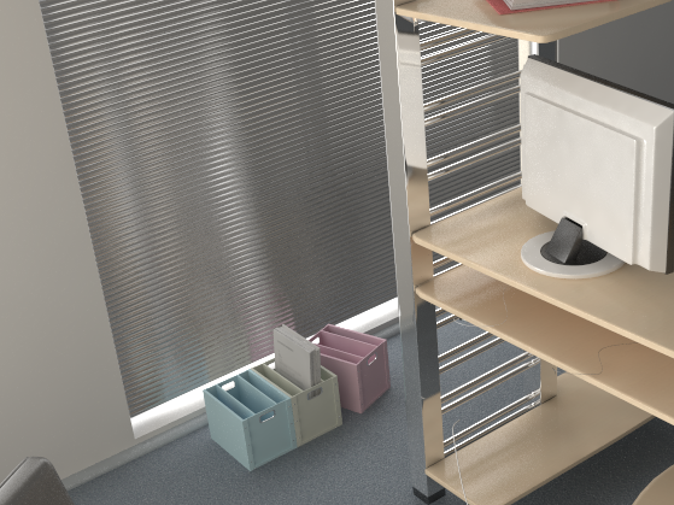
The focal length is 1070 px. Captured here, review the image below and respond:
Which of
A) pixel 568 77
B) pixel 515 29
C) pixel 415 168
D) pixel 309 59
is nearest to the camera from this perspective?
pixel 515 29

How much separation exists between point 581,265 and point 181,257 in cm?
146

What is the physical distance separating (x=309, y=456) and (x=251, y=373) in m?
0.34

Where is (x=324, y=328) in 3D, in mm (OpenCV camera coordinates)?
(-43, 268, 3767)

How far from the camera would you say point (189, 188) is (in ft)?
11.2

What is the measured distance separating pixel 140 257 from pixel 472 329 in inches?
52.7

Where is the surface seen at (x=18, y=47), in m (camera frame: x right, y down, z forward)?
(-0.86, -0.56, 2.87)

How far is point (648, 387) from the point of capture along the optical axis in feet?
7.64

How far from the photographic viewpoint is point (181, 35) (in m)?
3.24

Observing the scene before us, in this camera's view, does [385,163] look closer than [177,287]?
No

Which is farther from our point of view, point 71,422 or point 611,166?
point 71,422

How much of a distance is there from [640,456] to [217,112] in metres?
1.68

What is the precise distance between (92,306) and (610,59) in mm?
2347

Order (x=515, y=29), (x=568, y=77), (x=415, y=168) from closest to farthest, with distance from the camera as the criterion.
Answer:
1. (x=515, y=29)
2. (x=568, y=77)
3. (x=415, y=168)

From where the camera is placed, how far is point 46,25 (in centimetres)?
297

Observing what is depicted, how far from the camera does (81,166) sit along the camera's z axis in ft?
10.4

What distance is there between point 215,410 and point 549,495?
1077 millimetres

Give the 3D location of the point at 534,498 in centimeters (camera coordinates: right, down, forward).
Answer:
(58, 72, 314)

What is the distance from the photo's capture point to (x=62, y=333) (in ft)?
10.5

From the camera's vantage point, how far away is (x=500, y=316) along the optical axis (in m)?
2.66

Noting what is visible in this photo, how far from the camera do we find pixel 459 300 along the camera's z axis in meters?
2.75

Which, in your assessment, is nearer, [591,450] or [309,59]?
[591,450]

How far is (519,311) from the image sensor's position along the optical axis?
8.76 feet
